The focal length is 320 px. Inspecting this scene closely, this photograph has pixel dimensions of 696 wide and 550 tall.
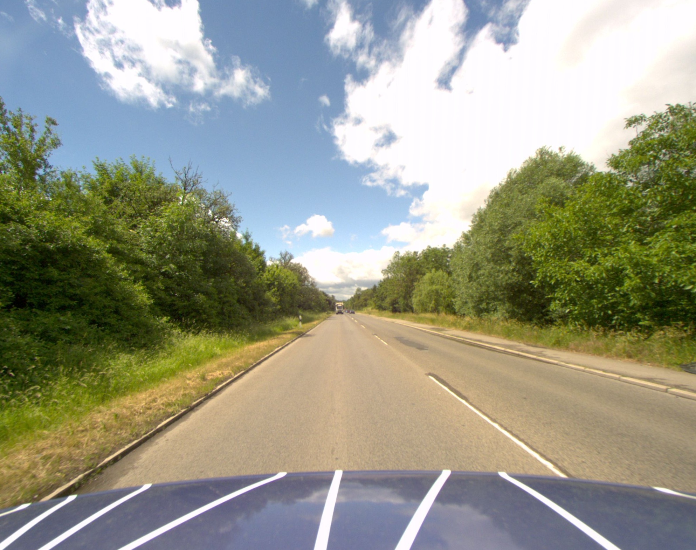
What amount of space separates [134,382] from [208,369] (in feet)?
7.90

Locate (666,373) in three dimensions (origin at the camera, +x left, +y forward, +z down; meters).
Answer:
(-7.92, 7.93, 2.50)

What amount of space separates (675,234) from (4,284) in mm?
18406

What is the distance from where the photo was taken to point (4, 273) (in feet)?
24.9

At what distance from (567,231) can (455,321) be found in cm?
1199

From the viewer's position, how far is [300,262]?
62727 millimetres

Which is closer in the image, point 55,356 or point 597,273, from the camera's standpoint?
point 55,356

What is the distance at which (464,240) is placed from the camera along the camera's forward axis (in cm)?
2599

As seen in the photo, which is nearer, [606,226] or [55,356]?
[55,356]

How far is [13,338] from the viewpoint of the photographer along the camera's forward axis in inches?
243

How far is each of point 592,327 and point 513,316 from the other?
5.30m

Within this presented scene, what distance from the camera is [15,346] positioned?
600cm

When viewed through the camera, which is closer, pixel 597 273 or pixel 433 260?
pixel 597 273

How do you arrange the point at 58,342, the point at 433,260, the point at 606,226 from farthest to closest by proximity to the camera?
1. the point at 433,260
2. the point at 606,226
3. the point at 58,342

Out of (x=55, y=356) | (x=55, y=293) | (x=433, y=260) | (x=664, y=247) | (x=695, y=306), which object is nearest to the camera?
(x=55, y=356)

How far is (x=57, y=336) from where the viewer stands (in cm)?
752

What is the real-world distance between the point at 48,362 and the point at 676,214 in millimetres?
19949

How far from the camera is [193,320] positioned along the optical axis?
14.8 m

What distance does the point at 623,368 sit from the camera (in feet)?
28.9

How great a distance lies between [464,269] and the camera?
72.0ft

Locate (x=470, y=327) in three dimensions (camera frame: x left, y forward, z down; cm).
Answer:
(-800, 2080, 350)

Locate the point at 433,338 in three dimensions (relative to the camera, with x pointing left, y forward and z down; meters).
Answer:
(-4.76, 17.69, 3.63)

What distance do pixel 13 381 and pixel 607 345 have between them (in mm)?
15125
